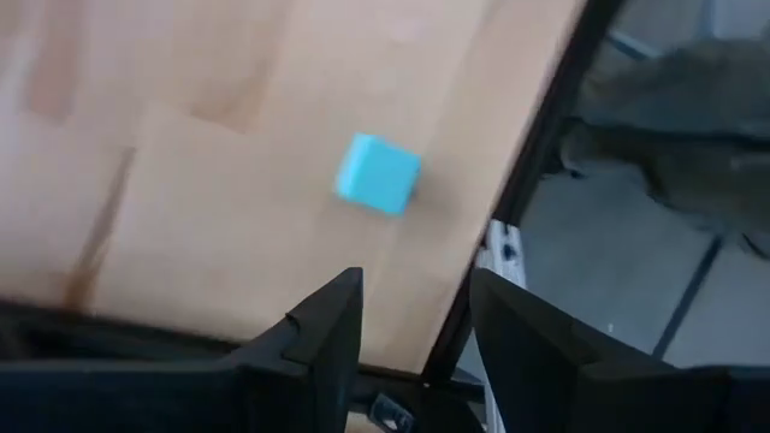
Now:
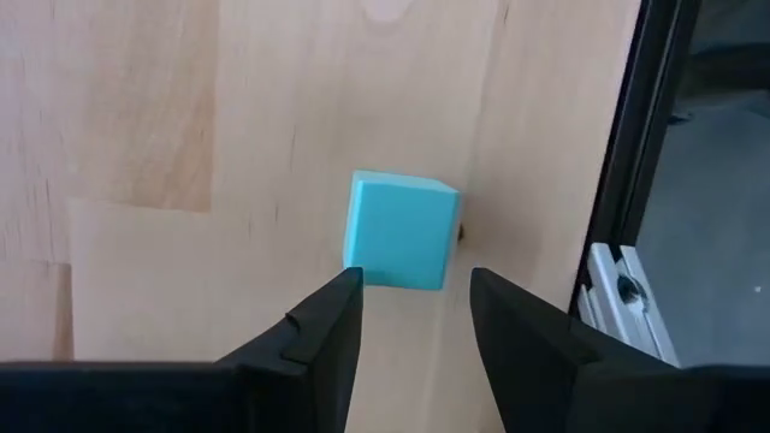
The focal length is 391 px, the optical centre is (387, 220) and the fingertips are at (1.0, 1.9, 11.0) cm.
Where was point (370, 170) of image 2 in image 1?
[367, 134]
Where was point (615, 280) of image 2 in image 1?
[502, 246]
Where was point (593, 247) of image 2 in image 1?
[493, 222]
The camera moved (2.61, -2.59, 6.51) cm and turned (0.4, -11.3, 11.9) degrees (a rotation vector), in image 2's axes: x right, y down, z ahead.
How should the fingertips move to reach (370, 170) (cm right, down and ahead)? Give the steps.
Match in image 1: (367, 134)
Lens distortion: small
Without the rotation = (367, 134) rotated by (-0.4, 11.3, -11.9) degrees = (427, 134)
Disparity in x = 427 - 370 = 57 px
Pixels from centre = 427 - 387 = 40 px
Depth = (focal length · move right - pixels from centre · move ahead) / disparity = (391 · 2.61 - 40 · 6.51) / 57 = (1020.51 - 260.4) / 57 = 760.11 / 57 = 13.3 cm
Right of the camera = (x - centre x) · depth / focal length = (370 - 387) · 13.3 / 391 = -0.6 cm
Down from the camera = (y - centre y) · depth / focal length = (170 - 220) · 13.3 / 391 = -1.7 cm
From the fingertips = (right, down, depth) - fingertips = (-0.6, -1.7, 13.3) - (1.0, 1.9, 11.0) = (-1.6, -3.6, 2.3) cm
Would the fingertips close on that exact spot? no
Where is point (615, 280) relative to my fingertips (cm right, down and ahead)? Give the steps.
Match in image 1: (502, 246)
Lens distortion: small
Without the rotation = (502, 246) rotated by (-0.4, 11.3, -11.9) degrees = (595, 216)
Disparity in y = 216 - 280 = -64 px
Pixels from centre = 216 - 220 = -4 px
Depth = (focal length · move down - pixels from centre · move ahead) / disparity = (391 · (-2.59) - (-4) · 6.51) / (-64) = (-1012.69 - (-26.04)) / (-64) = -986.65 / (-64) = 15.4 cm
Right of the camera = (x - centre x) · depth / focal length = (615 - 387) · 15.4 / 391 = 9.0 cm
Down from the camera = (y - centre y) · depth / focal length = (280 - 220) · 15.4 / 391 = 2.4 cm
From the fingertips = (right, down, depth) - fingertips = (9.0, 2.4, 15.4) - (1.0, 1.9, 11.0) = (8.0, 0.5, 4.4) cm
Would the fingertips close on that exact spot? no
